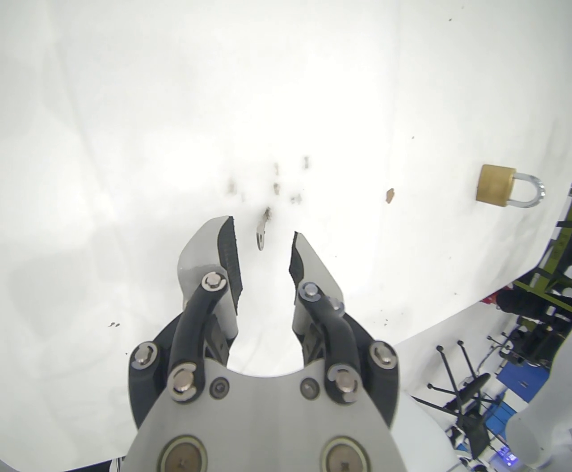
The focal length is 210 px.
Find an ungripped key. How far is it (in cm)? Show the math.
Pixel: (262, 225)
Edges: (258, 248), (266, 208)
Size in the image = sqrt((266 - 258)^2 + (248 - 208)^2) = 41 px
Physical size ≈ 3.1 cm
Depth = focal length * physical size / size in the image = 210 * 3.1 / 41 = 15.9 cm
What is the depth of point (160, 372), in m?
0.066
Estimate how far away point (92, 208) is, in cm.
11.5
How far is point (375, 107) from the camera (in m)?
0.157
